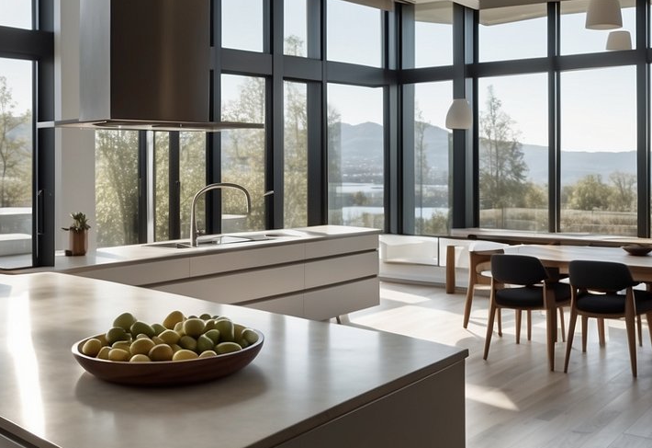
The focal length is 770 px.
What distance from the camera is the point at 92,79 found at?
3826 mm

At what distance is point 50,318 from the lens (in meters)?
2.65

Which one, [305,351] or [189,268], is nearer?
[305,351]

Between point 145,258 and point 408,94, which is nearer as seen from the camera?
point 145,258

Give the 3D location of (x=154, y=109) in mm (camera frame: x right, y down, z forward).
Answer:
(-837, -557, 3766)

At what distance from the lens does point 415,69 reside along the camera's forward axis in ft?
31.0

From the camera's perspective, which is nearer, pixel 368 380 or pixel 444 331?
pixel 368 380

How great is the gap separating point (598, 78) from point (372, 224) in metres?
3.08

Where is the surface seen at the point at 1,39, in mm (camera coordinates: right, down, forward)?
(-2373, -1350, 5653)

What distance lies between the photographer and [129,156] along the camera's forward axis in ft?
21.8

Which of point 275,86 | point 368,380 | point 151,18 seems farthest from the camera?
point 275,86

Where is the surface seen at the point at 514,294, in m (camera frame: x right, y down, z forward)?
(1.37, 0.51, 5.53)

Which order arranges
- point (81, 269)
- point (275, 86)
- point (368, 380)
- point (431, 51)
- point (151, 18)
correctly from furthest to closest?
point (431, 51) → point (275, 86) → point (81, 269) → point (151, 18) → point (368, 380)

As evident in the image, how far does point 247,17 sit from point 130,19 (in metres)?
4.09

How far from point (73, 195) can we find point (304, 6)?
355 cm

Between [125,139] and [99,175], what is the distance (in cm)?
40

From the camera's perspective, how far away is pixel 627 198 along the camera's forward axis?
826 centimetres

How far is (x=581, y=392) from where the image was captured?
15.2ft

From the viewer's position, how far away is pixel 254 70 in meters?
7.67

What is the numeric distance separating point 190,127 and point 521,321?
3650mm

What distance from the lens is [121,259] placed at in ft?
15.9

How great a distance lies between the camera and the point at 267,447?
4.90ft

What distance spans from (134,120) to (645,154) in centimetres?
619
